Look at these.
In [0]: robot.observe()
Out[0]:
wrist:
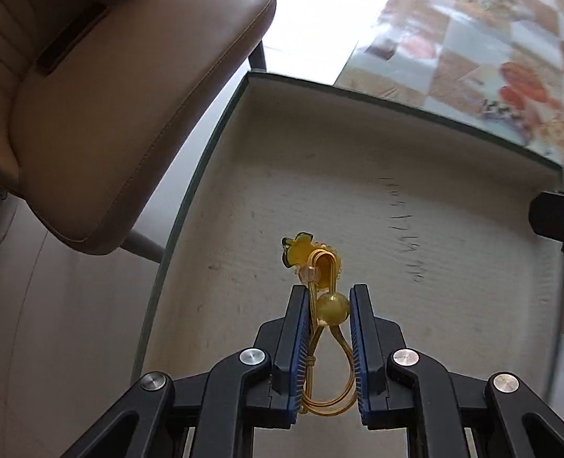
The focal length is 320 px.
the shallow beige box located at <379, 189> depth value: 18.2 cm.
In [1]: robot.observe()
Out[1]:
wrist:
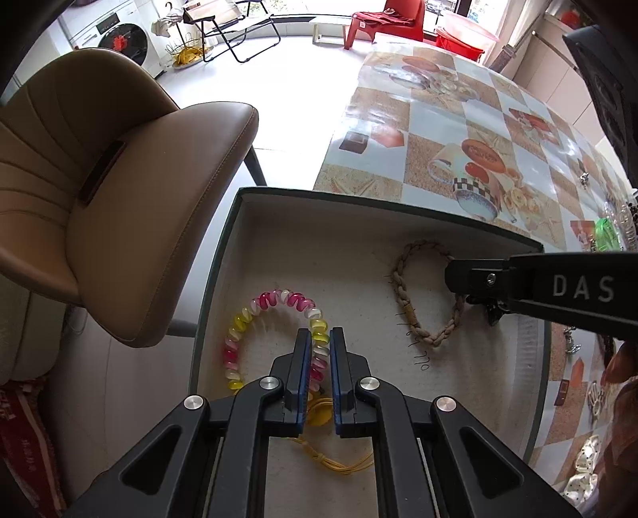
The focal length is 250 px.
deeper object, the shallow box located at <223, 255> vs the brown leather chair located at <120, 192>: The brown leather chair.
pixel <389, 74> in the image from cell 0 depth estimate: 21.2 cm.
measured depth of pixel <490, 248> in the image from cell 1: 14.3 cm.
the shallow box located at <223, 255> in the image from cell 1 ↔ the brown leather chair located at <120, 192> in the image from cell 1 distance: 40.9 cm.
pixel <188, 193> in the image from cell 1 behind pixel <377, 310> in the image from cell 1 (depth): 18.0 cm.
